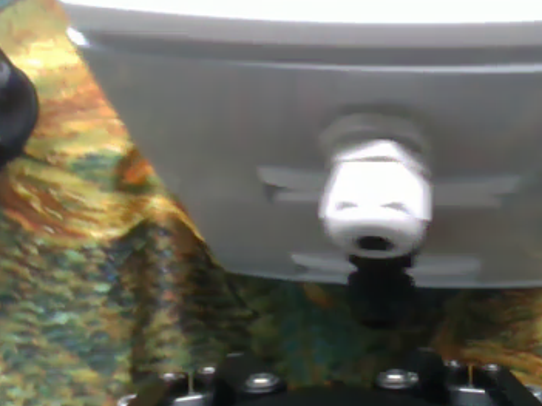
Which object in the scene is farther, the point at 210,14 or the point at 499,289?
the point at 499,289

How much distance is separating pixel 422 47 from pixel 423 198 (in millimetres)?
40

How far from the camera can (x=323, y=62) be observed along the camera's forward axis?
175 millimetres

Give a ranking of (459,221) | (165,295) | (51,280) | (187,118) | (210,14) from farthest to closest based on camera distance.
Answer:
(51,280) → (165,295) → (459,221) → (187,118) → (210,14)

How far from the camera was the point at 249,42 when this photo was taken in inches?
6.89

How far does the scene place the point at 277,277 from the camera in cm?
34.7

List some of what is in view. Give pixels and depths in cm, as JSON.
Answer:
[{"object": "handle", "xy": [374, 199], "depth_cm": 17.6}]

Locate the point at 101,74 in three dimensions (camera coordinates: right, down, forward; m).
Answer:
(-0.047, -0.036, 0.198)

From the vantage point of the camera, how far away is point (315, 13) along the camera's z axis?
0.549 feet

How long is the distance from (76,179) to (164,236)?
7.1cm

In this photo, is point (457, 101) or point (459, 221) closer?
point (457, 101)

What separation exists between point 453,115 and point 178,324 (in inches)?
7.48

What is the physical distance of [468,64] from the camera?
0.168 m

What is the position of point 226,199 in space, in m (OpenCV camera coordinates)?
(-0.016, -0.001, 0.262)

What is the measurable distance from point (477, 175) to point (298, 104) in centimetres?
6.5

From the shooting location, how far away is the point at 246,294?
347 mm

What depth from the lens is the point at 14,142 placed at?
0.398 m

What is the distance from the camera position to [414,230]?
6.98 inches
